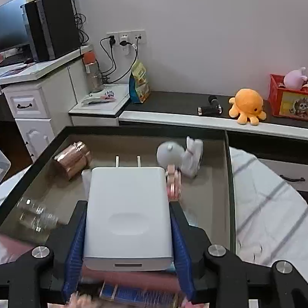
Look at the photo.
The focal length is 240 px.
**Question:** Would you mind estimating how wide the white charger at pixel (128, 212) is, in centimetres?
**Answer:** 3.9 centimetres

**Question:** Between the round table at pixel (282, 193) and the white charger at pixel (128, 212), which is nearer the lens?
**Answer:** The white charger

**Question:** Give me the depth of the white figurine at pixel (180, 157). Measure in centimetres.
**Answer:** 33.2 centimetres

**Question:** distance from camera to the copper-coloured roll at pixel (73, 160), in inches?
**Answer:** 14.2 inches

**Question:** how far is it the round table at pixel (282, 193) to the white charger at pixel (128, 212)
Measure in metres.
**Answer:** 0.284 metres

